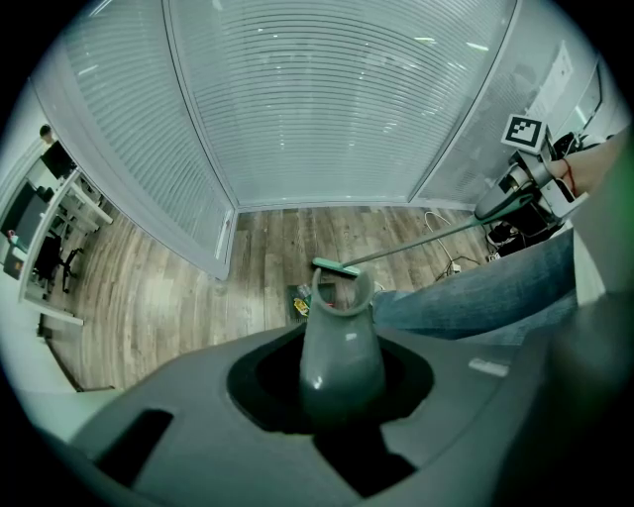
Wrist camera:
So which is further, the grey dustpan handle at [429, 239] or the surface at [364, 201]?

the surface at [364, 201]

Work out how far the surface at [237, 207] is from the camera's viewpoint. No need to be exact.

88 centimeters

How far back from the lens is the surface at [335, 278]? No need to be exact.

77 centimeters

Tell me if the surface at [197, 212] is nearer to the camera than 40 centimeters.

no

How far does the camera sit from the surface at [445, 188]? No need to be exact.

95 centimeters

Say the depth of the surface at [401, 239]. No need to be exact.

91 centimeters

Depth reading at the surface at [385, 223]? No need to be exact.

97 centimeters

